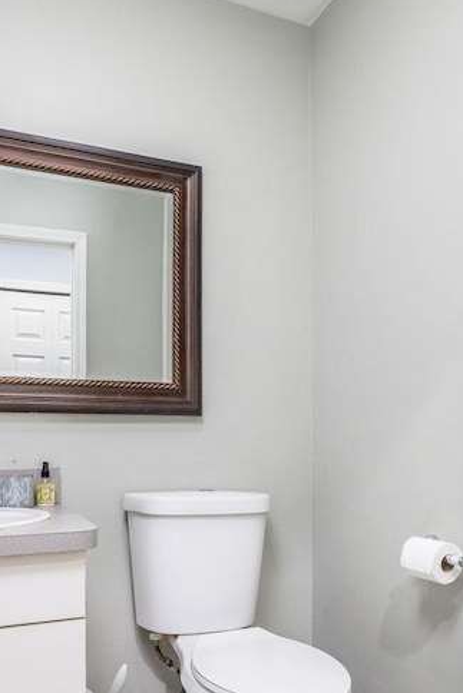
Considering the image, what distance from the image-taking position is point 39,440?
6.19 ft

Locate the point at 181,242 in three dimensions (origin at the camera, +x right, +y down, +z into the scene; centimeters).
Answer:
(-16, -31, 213)

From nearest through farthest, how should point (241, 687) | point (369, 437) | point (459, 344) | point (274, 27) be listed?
point (241, 687), point (459, 344), point (369, 437), point (274, 27)

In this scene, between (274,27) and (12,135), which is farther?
(274,27)

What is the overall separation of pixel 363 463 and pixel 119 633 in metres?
0.90

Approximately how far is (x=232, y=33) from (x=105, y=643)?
6.48 ft

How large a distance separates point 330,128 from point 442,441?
3.77 ft

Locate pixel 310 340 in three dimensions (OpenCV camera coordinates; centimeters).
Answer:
(27, -1, 232)

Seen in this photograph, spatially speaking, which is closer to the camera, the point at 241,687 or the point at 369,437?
the point at 241,687

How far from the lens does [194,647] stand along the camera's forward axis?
166 cm

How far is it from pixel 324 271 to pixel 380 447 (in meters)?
0.65

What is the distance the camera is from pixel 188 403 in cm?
206

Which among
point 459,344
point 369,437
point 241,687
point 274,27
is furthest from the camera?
point 274,27

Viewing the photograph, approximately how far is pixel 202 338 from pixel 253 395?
0.83ft

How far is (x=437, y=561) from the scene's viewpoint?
1.53 m

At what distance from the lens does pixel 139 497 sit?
6.00 feet

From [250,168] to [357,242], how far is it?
0.46 metres

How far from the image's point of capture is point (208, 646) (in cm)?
165

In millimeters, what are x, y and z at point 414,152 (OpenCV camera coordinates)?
(493, -508, 1890)

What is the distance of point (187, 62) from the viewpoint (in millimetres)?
2246

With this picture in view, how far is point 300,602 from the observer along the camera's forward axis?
7.12 ft

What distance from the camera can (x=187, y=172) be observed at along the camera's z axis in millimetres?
2159
